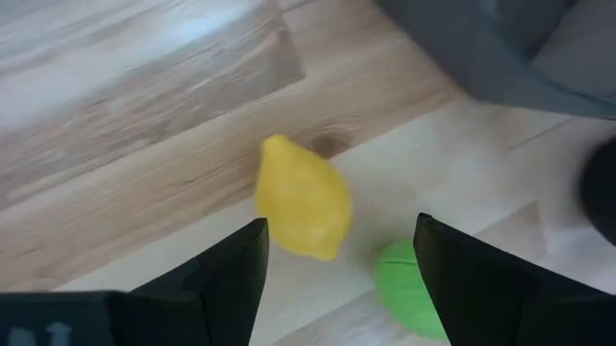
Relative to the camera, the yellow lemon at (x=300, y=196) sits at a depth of 13.2 centimetres.
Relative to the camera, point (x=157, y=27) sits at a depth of 13.8 centimetres.
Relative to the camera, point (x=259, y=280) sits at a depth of 9.2 centimetres.
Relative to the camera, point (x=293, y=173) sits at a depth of 13.4 centimetres.
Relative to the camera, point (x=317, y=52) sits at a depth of 15.6 centimetres.
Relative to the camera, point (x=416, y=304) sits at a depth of 15.3 centimetres.
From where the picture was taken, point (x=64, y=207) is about 14.5 centimetres away.
